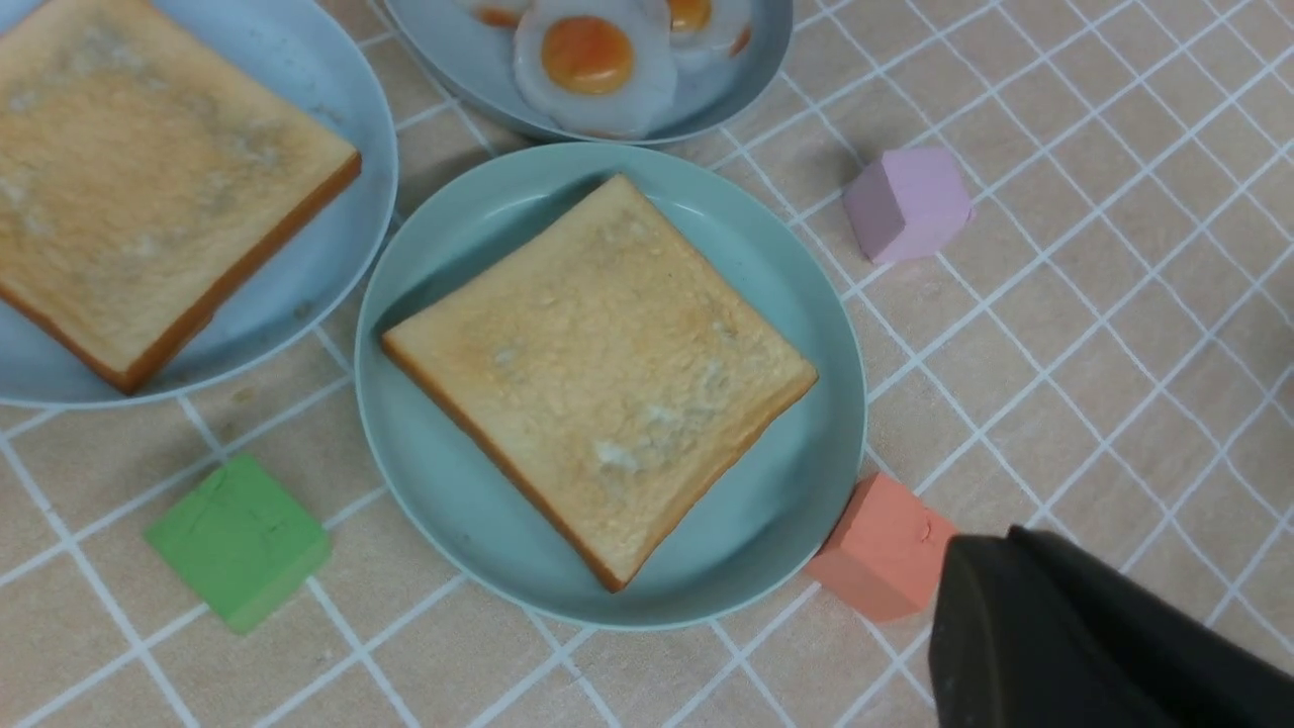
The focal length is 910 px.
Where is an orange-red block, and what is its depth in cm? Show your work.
Pixel: (881, 546)
Endpoints: (853, 608), (921, 501)
Span in the image = √((921 − 853)² + (608 − 501)²) = 127 px
Real span ≈ 4.6 cm
Distance from the camera = focal length × real span / span in the image = 910 × 4.6 / 127 = 33.0 cm
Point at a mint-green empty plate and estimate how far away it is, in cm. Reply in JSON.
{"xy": [808, 303], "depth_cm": 36.7}
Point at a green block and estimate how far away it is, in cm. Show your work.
Pixel: (238, 541)
Endpoints: (192, 491), (292, 594)
Span in the image = √((292 − 192)² + (594 − 491)²) = 144 px
Real span ≈ 4.2 cm
Distance from the camera = focal length × real span / span in the image = 910 × 4.2 / 144 = 26.5 cm
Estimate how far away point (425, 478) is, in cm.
30.4
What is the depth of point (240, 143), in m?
0.320
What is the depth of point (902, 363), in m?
0.382
